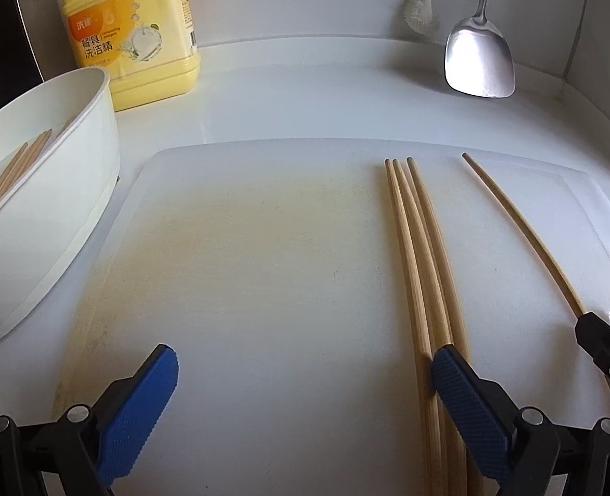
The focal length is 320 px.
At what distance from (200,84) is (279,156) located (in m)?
0.211

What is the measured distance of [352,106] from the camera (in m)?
0.271

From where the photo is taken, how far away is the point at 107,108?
0.173 metres

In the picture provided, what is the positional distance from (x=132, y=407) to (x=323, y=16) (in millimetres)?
411

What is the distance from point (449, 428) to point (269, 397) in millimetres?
71

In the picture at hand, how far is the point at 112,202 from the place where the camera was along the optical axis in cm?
20.0

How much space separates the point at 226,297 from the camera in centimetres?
14.0

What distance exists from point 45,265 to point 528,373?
25.4 cm

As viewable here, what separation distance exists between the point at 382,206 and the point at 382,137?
0.303 ft

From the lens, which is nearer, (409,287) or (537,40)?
(409,287)

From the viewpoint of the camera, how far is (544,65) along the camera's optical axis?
326mm

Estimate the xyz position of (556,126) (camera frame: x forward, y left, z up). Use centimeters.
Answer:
(28.5, -31.3, 15.5)

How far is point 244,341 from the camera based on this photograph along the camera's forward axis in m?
0.127

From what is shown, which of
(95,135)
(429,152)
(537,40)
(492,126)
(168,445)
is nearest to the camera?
(168,445)

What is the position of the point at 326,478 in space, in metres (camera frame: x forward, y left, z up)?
(0.091, -0.008, -0.081)

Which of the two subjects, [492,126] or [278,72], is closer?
[492,126]

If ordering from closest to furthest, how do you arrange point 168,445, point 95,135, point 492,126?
point 168,445 < point 95,135 < point 492,126

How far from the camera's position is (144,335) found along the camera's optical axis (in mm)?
128

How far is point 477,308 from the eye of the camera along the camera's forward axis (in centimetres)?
13.2

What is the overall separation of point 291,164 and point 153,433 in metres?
0.169

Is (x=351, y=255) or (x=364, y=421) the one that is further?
(x=351, y=255)

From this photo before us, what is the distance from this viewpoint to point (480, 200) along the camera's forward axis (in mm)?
178

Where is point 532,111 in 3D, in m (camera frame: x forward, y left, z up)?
(0.302, -0.288, 0.176)
